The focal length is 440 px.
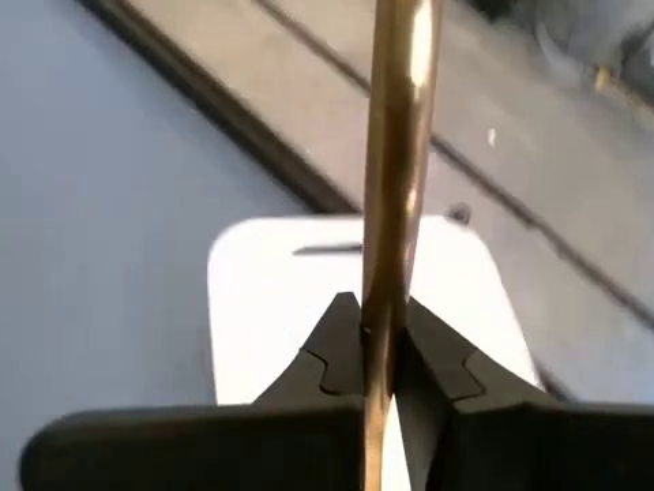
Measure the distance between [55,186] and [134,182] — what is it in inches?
1.70

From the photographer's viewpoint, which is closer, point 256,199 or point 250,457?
point 250,457

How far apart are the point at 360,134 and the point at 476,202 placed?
523 mm

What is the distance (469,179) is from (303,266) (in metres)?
1.69

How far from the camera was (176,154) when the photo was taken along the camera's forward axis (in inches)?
11.57

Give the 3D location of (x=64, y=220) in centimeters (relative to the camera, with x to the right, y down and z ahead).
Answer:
(-14.9, -1.4, 24.9)

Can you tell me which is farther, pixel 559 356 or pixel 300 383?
pixel 559 356

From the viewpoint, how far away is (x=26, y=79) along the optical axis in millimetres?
285

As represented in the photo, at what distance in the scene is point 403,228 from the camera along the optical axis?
0.252 feet

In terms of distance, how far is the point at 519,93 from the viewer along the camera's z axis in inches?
86.65

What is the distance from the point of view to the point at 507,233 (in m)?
1.69

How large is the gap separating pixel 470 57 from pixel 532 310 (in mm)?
1341

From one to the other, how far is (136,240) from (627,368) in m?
1.80

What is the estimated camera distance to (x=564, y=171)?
6.533 ft

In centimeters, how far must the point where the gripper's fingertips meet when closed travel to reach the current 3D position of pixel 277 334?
9.4

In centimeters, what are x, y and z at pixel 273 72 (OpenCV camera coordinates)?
(-20.4, -65.6, 167.3)

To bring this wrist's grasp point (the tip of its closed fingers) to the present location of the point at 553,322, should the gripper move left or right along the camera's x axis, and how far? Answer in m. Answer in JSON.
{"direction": "right", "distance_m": 0.789}

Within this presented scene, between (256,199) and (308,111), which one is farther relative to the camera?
(308,111)

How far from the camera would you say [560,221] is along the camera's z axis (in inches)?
71.28

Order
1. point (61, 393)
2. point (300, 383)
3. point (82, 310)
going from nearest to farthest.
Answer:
point (300, 383), point (61, 393), point (82, 310)

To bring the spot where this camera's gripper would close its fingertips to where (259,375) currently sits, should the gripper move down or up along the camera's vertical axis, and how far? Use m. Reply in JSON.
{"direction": "down", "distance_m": 0.036}

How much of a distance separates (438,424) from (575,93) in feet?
9.22

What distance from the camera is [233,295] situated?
7.59 inches

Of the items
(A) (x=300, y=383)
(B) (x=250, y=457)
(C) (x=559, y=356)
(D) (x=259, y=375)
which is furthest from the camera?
(C) (x=559, y=356)

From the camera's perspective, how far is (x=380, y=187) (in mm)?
74

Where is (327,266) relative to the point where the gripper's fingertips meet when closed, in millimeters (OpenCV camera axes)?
(-10, -8, 102)

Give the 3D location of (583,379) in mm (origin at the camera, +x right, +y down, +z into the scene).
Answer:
(863, 450, 1475)
